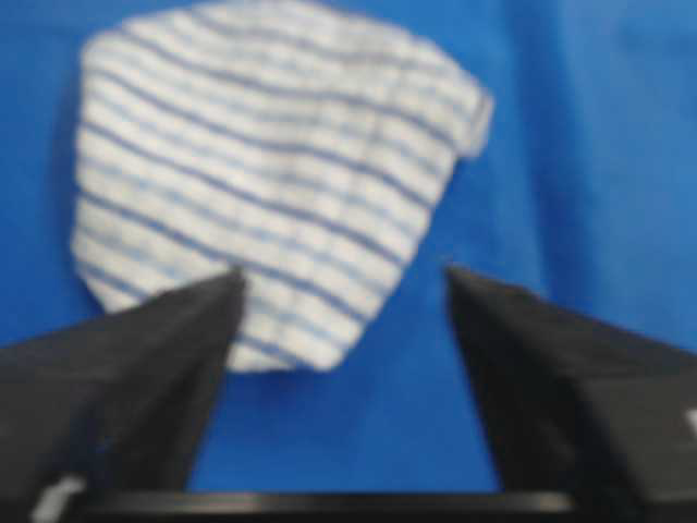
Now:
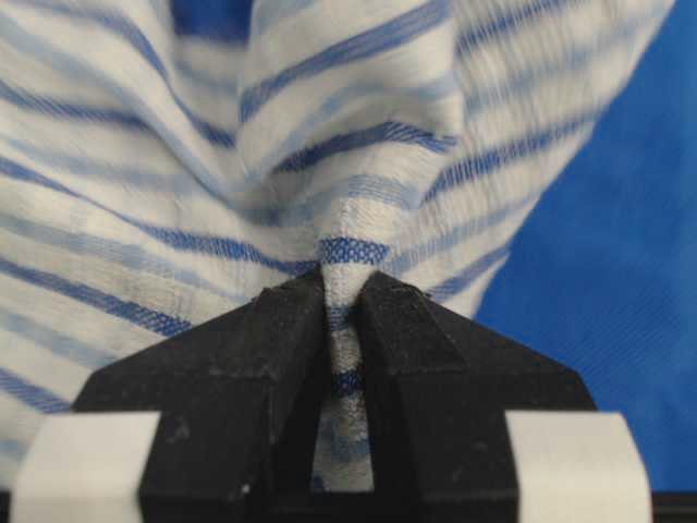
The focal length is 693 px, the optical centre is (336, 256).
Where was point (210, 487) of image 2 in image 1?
on the gripper
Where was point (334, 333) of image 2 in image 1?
moved
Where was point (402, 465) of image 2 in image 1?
on the gripper
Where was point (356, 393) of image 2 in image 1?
moved
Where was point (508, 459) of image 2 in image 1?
on the gripper
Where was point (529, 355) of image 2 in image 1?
on the gripper
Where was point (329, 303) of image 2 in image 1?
moved
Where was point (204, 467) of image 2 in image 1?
on the gripper
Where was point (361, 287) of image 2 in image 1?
moved
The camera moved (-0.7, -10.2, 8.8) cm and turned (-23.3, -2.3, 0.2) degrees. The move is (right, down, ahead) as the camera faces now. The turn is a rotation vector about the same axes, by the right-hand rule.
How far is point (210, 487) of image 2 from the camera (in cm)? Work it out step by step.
In image 1: it moves with the camera, so can't triangulate
Depth ≈ 7.2 cm
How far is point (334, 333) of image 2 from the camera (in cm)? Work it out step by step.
In image 1: it moved, so can't triangulate
Depth ≈ 13.3 cm
